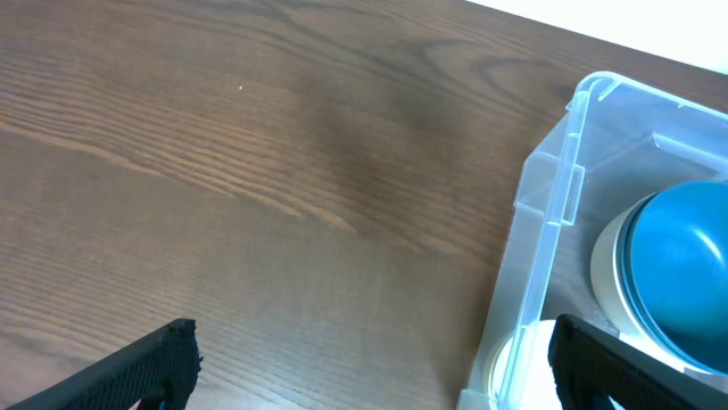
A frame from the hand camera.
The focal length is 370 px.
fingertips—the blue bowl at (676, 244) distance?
Distance from the fingertips to the blue bowl: 0.431 m.
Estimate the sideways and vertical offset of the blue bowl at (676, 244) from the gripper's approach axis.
Move 0.323 m to the right and 0.131 m down.
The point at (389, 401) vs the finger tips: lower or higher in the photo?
The point at (389, 401) is lower in the photo.
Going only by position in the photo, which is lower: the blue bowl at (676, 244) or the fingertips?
In the photo, the fingertips appear lower than the blue bowl at (676, 244).
